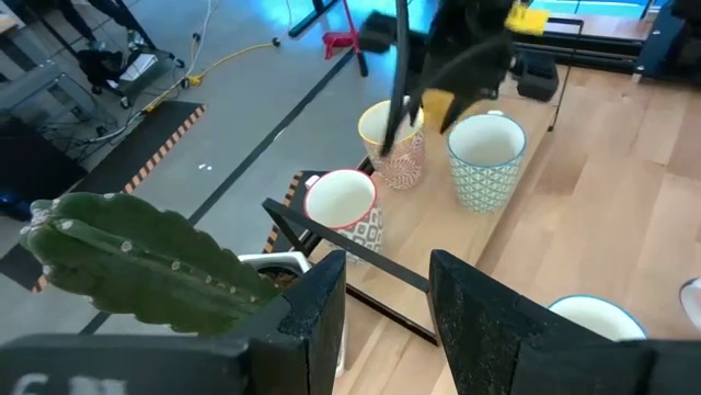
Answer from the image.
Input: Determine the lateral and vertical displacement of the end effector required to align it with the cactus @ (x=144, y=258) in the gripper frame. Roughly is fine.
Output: Left by 13 centimetres, down by 5 centimetres.
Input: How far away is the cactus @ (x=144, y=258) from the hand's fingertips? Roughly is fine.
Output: Roughly 16 centimetres.
